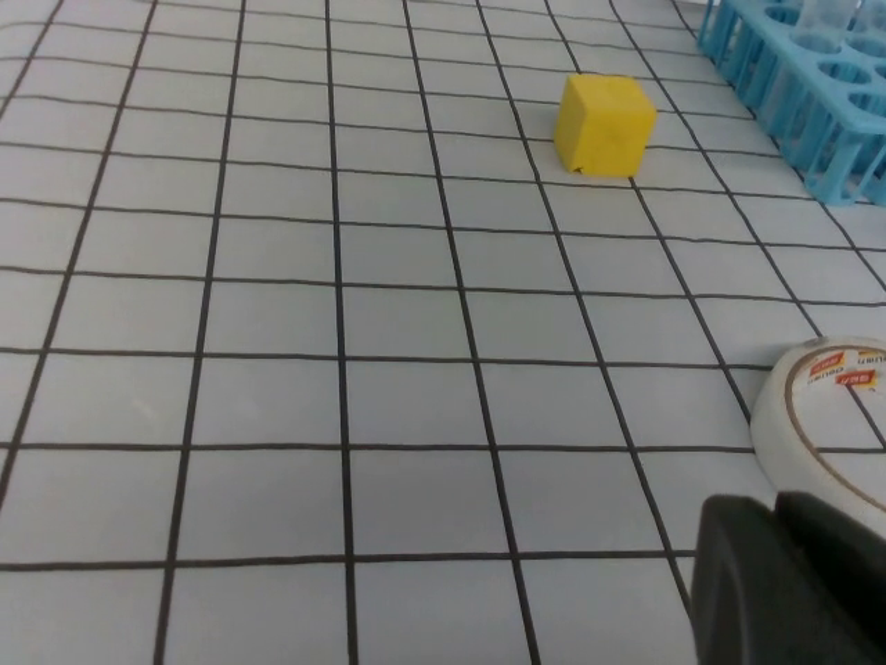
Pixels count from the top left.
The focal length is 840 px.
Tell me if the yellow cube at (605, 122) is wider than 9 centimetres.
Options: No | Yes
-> No
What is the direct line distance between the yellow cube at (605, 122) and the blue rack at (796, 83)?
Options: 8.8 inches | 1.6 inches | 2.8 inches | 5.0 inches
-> 5.0 inches
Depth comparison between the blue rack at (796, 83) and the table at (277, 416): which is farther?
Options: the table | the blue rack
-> the blue rack
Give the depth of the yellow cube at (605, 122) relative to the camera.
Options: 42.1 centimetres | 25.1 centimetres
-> 42.1 centimetres
